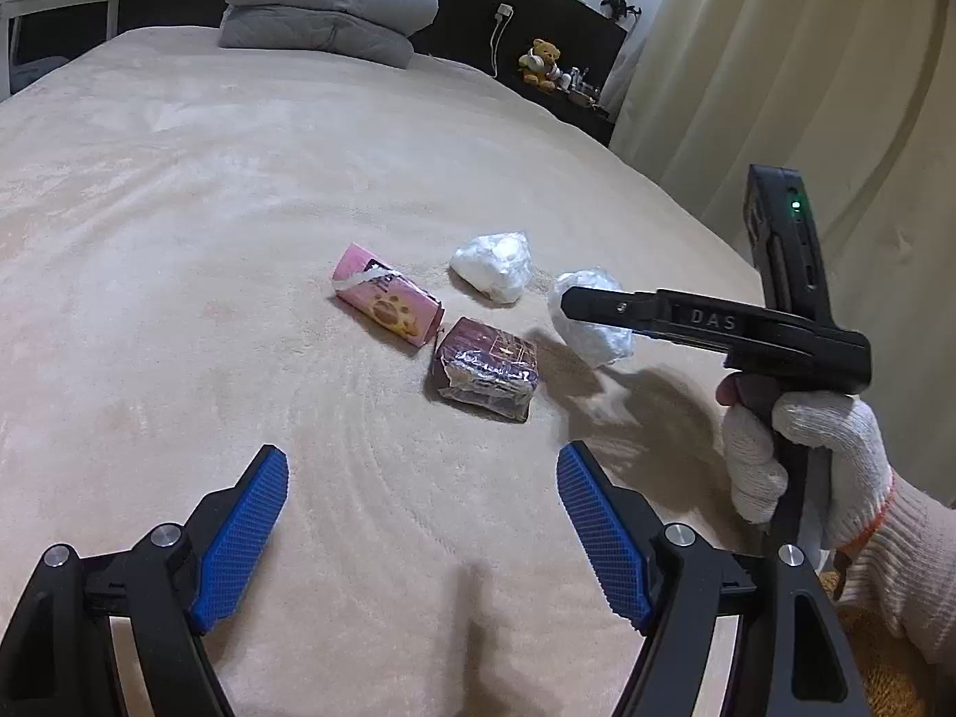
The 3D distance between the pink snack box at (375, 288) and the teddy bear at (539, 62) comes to 199.8 centimetres.
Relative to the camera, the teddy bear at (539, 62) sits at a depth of 164.2 centimetres.
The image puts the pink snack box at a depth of 22.6 centimetres.
